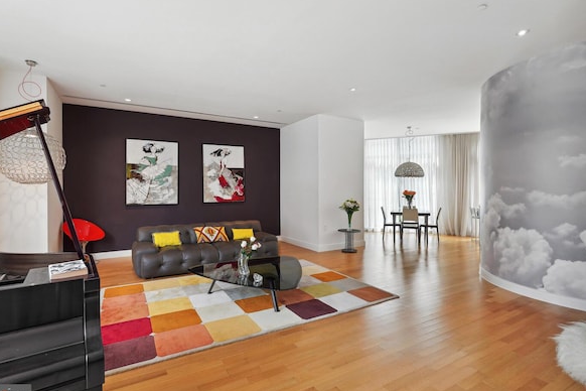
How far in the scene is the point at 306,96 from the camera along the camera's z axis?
198 inches

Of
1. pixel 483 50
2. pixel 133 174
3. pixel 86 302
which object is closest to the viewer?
pixel 86 302

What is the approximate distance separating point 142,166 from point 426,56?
212 inches

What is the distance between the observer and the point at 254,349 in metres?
2.47

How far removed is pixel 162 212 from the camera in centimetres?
604

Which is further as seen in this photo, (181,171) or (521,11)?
(181,171)

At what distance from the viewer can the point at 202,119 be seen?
6.45 meters

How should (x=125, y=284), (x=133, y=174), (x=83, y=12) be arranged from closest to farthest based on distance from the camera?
(x=83, y=12)
(x=125, y=284)
(x=133, y=174)

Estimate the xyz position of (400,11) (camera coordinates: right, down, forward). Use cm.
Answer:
(97, -167, 259)

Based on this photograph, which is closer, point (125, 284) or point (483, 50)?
point (483, 50)

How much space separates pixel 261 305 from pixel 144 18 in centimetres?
319

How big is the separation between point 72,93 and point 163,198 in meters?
2.41

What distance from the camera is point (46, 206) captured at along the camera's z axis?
12.9ft

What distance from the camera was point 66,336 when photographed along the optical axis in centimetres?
122

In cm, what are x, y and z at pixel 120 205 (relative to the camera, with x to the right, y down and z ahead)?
(-350, 19, 566)

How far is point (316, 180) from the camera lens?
6.35 metres

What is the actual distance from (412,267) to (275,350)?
3.48m

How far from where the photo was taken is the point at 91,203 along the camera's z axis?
5.41 meters

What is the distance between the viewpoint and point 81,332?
1.25m

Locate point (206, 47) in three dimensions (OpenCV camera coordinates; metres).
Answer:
(-0.99, -1.69, 3.21)

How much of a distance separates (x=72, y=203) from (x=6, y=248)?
67.8 inches

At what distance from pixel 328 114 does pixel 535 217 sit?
160 inches

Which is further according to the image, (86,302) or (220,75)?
(220,75)
